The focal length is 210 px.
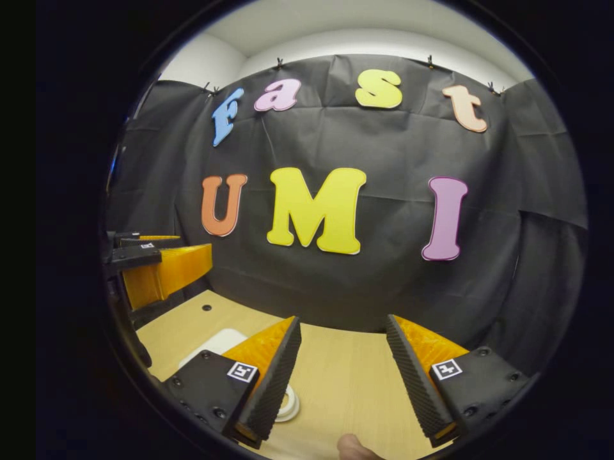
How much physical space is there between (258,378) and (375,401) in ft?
1.879

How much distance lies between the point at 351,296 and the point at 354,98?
0.840 metres

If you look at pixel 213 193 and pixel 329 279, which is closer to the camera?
pixel 329 279

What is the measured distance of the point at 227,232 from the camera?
889mm

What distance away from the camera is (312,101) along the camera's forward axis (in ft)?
2.316

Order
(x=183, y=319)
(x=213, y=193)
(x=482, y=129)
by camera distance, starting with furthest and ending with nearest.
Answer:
(x=213, y=193) > (x=183, y=319) > (x=482, y=129)

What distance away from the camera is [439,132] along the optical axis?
567 millimetres

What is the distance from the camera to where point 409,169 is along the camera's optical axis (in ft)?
1.976

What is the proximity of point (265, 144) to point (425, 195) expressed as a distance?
25.60 inches

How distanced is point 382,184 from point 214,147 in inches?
33.70

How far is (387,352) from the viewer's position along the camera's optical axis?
0.591 meters

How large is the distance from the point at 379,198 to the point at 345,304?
441 mm

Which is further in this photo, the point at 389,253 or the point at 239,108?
the point at 239,108

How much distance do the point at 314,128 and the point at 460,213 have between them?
62.0 centimetres

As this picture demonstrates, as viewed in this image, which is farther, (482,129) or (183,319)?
(183,319)

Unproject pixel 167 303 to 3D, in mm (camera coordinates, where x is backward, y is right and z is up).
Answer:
(-755, -667, -356)

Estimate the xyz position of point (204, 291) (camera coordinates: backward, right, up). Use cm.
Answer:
(-102.6, -58.8, -36.7)

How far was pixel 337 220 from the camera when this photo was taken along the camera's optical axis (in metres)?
0.675

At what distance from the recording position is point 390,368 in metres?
0.500

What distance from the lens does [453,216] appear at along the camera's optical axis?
0.564 m

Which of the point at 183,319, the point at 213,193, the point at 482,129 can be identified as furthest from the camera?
the point at 213,193

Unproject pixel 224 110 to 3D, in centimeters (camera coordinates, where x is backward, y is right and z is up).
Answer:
(-91.9, -48.7, 75.8)

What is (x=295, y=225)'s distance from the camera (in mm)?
733
